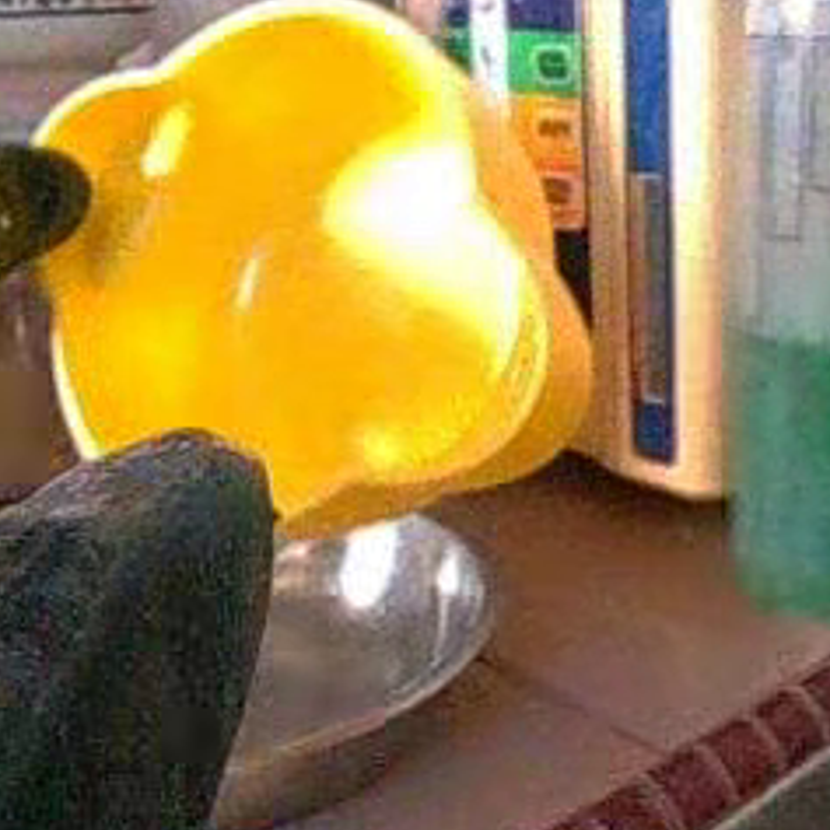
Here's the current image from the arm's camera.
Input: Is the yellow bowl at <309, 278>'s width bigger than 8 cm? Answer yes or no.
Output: Yes.
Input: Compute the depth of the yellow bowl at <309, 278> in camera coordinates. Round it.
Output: Roughly 33 cm.
